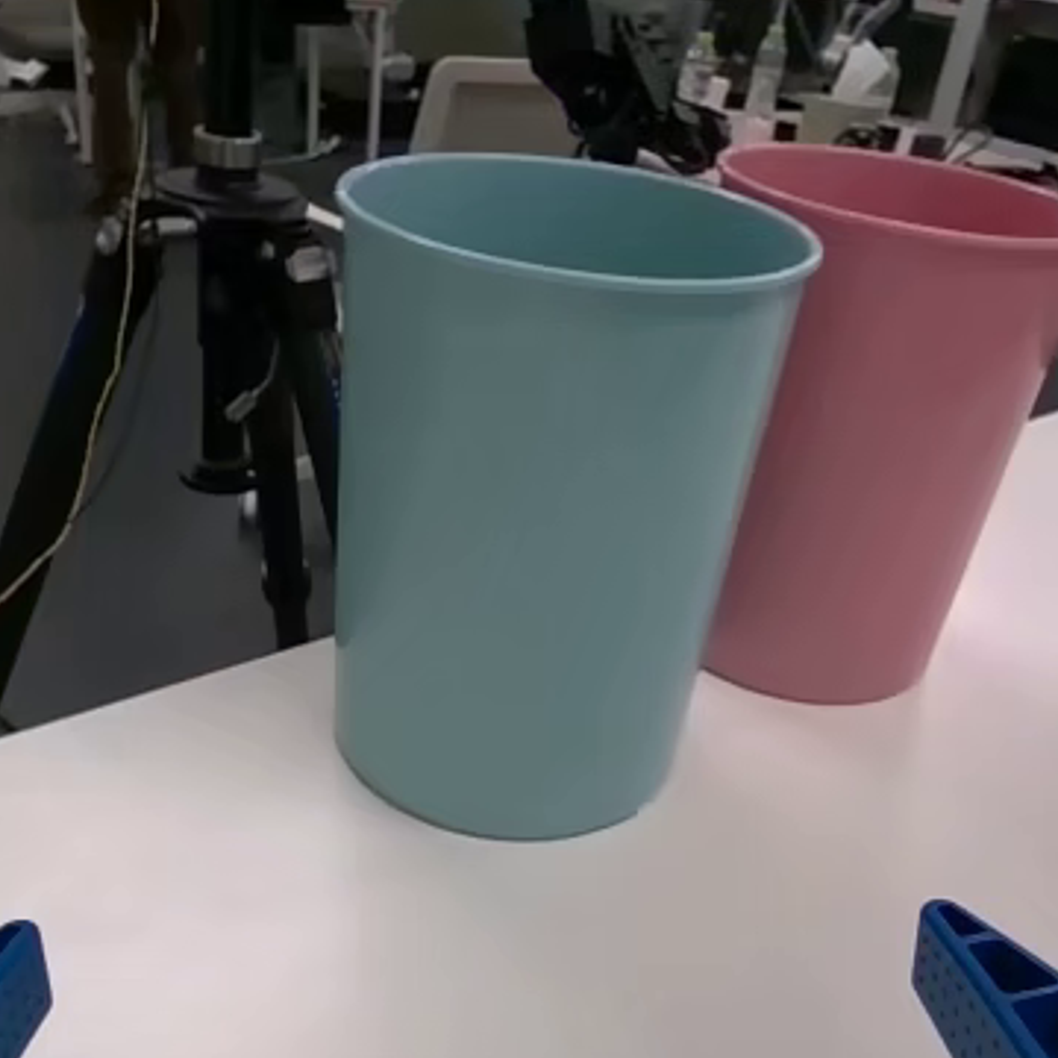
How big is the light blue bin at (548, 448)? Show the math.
True span: about 26.4 cm
Edge pixels: (575, 833), (580, 163)
Apparent span = sqrt((580 - 575)^2 + (833 - 163)^2) = 670 px
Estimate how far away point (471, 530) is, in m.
0.372
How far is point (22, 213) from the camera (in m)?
4.233
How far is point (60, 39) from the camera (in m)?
4.925
